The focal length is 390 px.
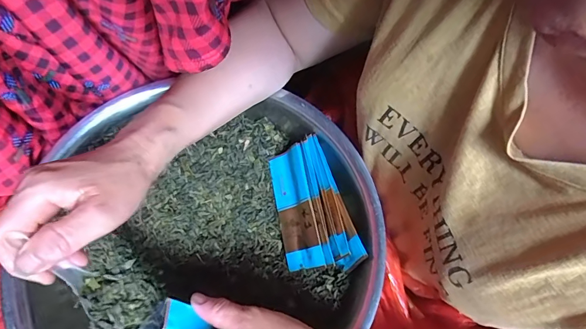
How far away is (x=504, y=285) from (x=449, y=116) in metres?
0.124

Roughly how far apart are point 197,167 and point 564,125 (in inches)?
12.52

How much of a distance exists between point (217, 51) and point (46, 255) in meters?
0.199

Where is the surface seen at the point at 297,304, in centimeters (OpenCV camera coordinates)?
(0.5, 14.0, 38.8)

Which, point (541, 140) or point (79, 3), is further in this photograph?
point (79, 3)

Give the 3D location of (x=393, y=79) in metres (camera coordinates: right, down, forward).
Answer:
(0.079, -0.067, 0.304)

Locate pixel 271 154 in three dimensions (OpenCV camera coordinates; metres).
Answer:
(-0.025, -0.011, 0.448)

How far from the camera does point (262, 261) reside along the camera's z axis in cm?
43.0

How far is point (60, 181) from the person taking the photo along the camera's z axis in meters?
0.252

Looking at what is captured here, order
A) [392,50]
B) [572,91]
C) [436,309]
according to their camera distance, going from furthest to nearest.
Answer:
[436,309] > [392,50] > [572,91]

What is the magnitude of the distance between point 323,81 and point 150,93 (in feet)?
0.727

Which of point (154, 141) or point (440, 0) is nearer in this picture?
point (440, 0)

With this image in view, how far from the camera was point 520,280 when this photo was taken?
245mm

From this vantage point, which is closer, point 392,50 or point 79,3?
point 392,50

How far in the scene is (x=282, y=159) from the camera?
43.2cm

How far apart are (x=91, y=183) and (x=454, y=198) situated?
0.257 meters

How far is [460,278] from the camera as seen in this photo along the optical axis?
28.6 centimetres

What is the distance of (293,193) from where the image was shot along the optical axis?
418mm

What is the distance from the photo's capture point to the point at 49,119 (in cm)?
40.0

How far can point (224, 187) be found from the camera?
0.412 metres

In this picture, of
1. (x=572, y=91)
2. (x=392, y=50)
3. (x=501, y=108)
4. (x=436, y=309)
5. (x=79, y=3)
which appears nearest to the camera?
(x=572, y=91)

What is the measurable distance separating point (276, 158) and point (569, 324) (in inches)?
11.62

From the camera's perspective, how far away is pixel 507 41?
0.776 ft
